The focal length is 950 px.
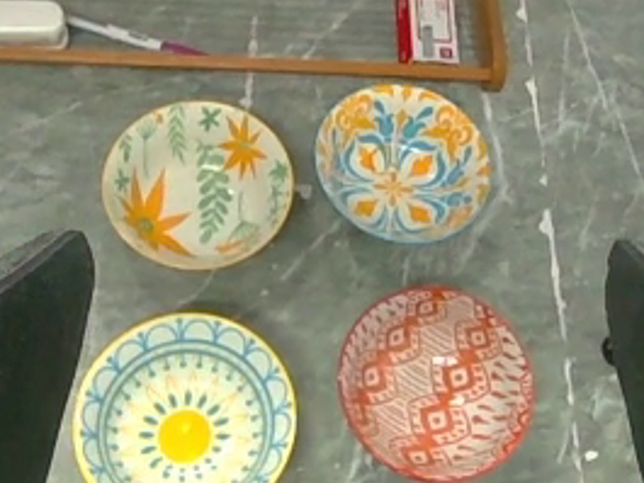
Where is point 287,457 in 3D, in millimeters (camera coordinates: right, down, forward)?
(-20, 131, 603)

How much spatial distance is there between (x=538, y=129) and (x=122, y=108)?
31.4 cm

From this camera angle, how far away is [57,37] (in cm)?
67.6

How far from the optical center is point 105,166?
0.61 metres

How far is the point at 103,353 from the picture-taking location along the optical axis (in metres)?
0.56

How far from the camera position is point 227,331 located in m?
0.58

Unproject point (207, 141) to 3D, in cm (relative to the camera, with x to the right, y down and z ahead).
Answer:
(-7.8, -6.9, 65.0)

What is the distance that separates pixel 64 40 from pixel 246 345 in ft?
0.89

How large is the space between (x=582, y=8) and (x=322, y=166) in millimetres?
303

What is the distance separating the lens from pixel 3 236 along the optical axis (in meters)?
0.64

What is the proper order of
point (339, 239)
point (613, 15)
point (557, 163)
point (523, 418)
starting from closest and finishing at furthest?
point (523, 418) → point (339, 239) → point (557, 163) → point (613, 15)

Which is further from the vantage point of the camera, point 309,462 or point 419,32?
point 419,32

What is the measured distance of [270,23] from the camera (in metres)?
0.74

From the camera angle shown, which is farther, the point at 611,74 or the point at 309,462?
the point at 611,74

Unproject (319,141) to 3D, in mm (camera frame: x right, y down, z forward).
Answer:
(-1, -68, 636)

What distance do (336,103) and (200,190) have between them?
0.422ft

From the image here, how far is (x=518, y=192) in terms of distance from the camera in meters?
0.70

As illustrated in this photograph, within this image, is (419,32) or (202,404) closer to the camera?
(202,404)

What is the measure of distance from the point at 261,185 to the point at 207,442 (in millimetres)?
170

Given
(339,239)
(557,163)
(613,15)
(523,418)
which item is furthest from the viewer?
(613,15)

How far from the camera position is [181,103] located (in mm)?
636

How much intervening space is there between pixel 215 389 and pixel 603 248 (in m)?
0.30

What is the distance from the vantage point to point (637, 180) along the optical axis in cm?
71.9
